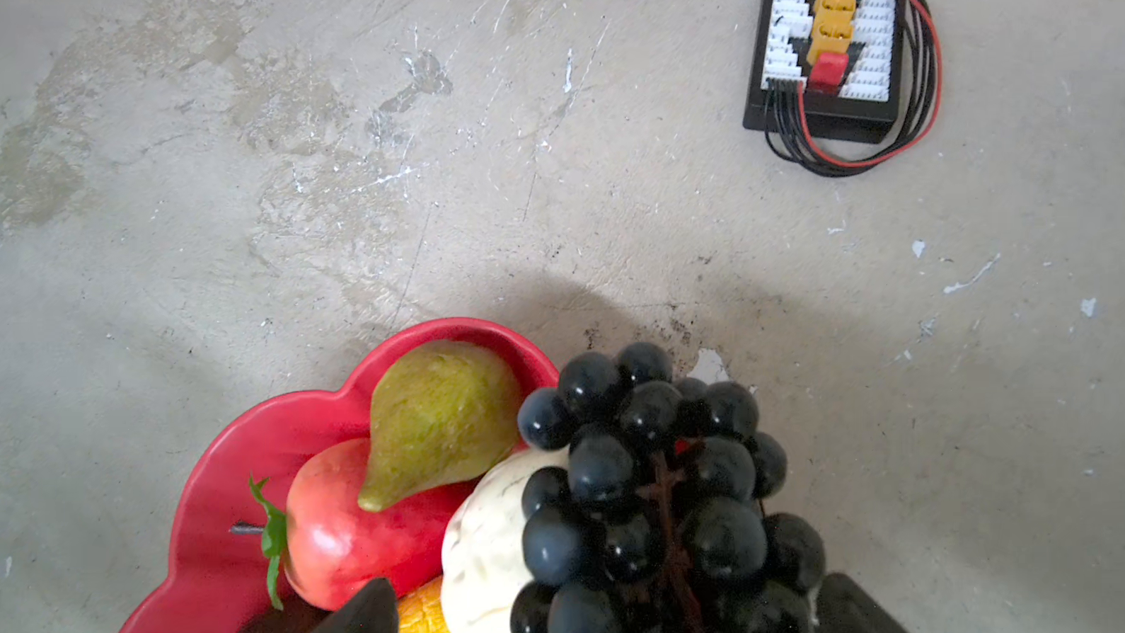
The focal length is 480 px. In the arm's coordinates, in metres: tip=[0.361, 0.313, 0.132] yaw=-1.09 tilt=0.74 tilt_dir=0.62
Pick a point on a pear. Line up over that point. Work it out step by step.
Pear: at (446, 396)
Spot straight below the gripper: (606, 587)
Offset right in the image: about -0.057 m
Offset up in the image: about 0.047 m
Image right, in the arm's axes = (cos(yaw), sin(yaw)) = (cos(-1.09), sin(-1.09)) = (0.462, -0.887)
Image up, in the arm's axes = (-sin(yaw), cos(yaw)) = (0.887, 0.462)
Move = offset right * image right + offset up * image up = -0.057 * (0.462, -0.887) + 0.047 * (0.887, 0.462) = (0.015, 0.072) m
Target = tip + move = (0.361, 0.313) + (0.015, 0.072) = (0.376, 0.385) m
Distance to move = sqrt(0.015^2 + 0.072^2) = 0.074 m
Already lined up (within 0.02 m)? 0.074 >= 0.02, so no
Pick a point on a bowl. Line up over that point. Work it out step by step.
Bowl: at (210, 594)
Spot straight below the gripper: (606, 587)
Offset right in the image: about -0.160 m
Offset up in the image: about -0.018 m
Image right, in the arm's axes = (cos(yaw), sin(yaw)) = (cos(-1.09), sin(-1.09)) = (0.462, -0.887)
Image up, in the arm's axes = (-sin(yaw), cos(yaw)) = (0.887, 0.462)
Move = offset right * image right + offset up * image up = -0.160 * (0.462, -0.887) + (-0.018) * (0.887, 0.462) = (-0.090, 0.134) m
Target = tip + move = (0.361, 0.313) + (-0.090, 0.134) = (0.271, 0.447) m
Distance to move = sqrt((-0.090)^2 + 0.134^2) = 0.161 m
Already lined up (within 0.02 m)? 0.161 >= 0.02, so no
